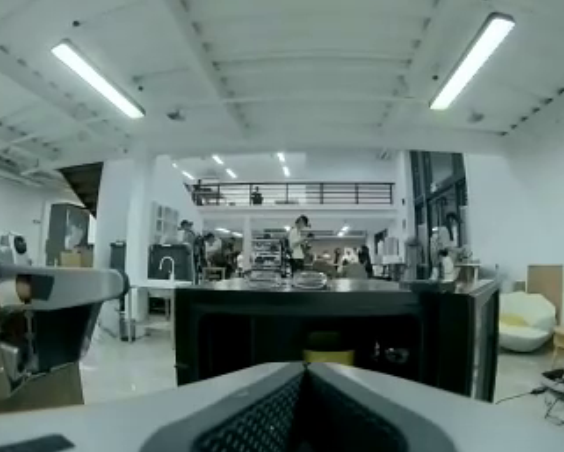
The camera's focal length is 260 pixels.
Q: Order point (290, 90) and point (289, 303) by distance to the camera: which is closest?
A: point (289, 303)
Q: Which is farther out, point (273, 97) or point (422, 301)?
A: point (273, 97)
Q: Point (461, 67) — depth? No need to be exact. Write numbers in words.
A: one hundred seventy centimetres
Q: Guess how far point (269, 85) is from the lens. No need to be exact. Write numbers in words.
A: two hundred seventy-one centimetres
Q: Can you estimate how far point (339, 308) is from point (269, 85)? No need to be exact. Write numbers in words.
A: two hundred eighty-six centimetres
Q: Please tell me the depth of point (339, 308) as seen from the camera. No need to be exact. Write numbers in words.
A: thirty-nine centimetres
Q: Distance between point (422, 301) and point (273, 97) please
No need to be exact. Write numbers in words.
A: three hundred centimetres
